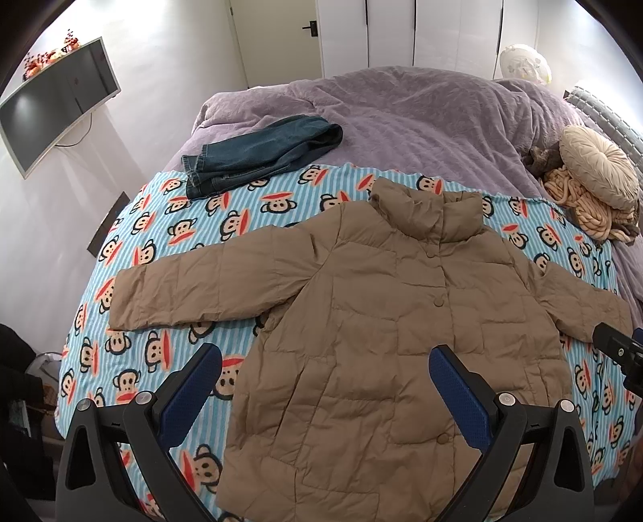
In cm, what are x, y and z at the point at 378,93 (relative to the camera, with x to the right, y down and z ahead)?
(22.5, -71.5, 77.9)

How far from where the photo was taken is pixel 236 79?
1.97 meters

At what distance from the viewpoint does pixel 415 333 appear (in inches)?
12.71

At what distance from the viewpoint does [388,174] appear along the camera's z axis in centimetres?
55.4

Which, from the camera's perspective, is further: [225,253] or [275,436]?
[225,253]

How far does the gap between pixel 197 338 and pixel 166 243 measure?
25.2cm

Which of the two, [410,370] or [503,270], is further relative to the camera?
[503,270]

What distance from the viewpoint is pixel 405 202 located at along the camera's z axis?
0.42 m

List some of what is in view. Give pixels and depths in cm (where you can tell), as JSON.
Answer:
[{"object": "blue striped monkey-print blanket", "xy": [161, 249], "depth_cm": 46.0}, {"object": "purple duvet", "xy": [422, 117], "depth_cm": 72.0}, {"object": "tan quilted puffer jacket", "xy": [386, 321], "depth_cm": 33.6}, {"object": "round beige cushion", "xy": [595, 165]}]

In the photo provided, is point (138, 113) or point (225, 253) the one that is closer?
point (225, 253)

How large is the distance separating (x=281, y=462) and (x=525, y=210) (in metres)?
0.76

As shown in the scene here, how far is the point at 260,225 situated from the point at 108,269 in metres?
0.39

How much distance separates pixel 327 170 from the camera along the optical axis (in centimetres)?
56.2

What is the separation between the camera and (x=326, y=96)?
76.9 cm

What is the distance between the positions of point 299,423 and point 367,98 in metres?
1.04

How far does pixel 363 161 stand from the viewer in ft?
1.95

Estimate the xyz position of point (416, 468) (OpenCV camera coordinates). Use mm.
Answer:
(114, 236, 213)

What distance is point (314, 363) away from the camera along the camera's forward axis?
30.7 centimetres
